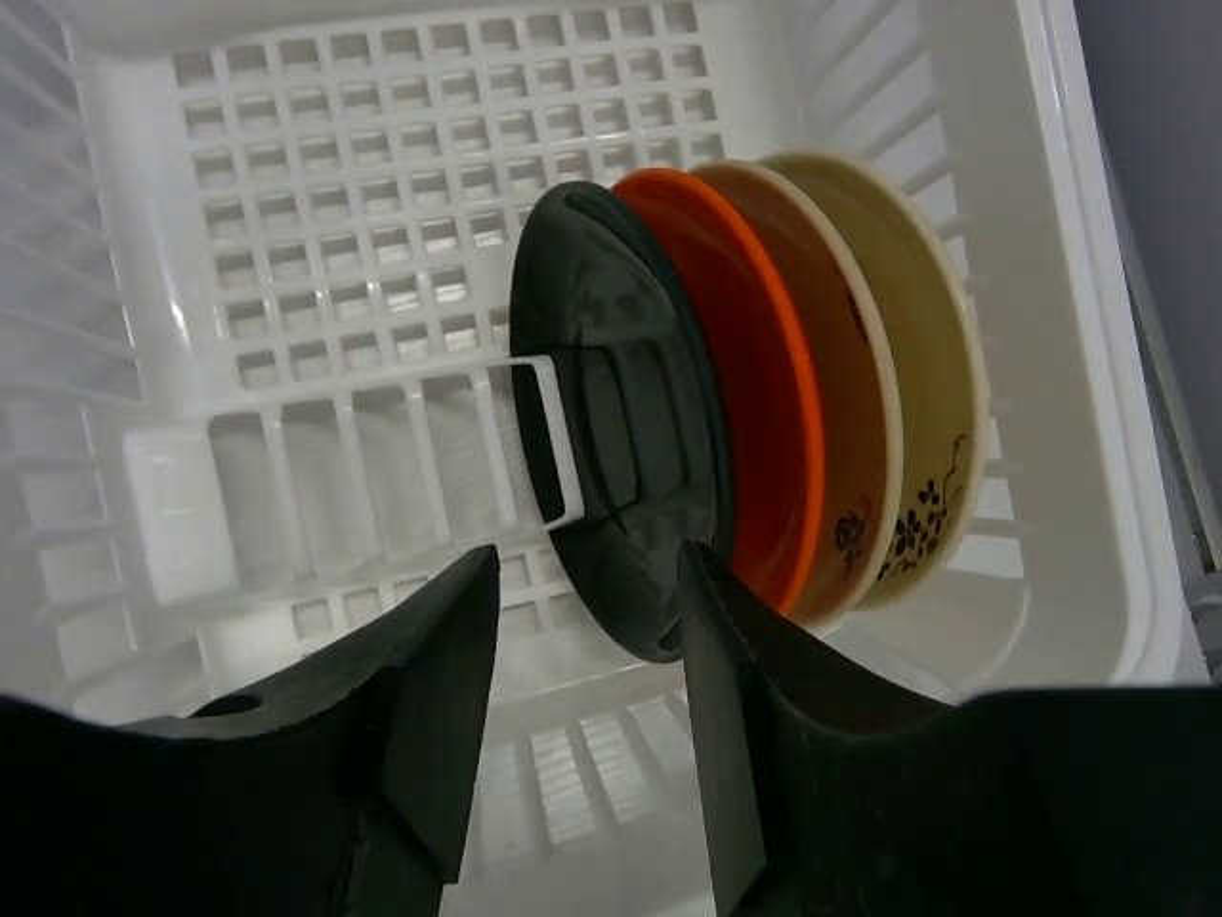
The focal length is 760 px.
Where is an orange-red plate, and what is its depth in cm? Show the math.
Location: (764, 411)
Endpoints: (682, 172), (809, 578)
Apparent span = √((809 − 682)² + (578 − 172)²) = 425 px
Actual span ≈ 11.2 cm
Distance = focal length × actual span ÷ apparent span = 760 × 11.2 ÷ 425 = 20.0 cm
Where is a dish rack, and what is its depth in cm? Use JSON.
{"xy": [134, 249], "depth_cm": 27.4}
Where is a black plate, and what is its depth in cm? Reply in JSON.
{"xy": [631, 440], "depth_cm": 22.9}
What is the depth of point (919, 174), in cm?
24.8
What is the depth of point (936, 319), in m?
0.18
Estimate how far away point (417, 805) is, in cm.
8.4
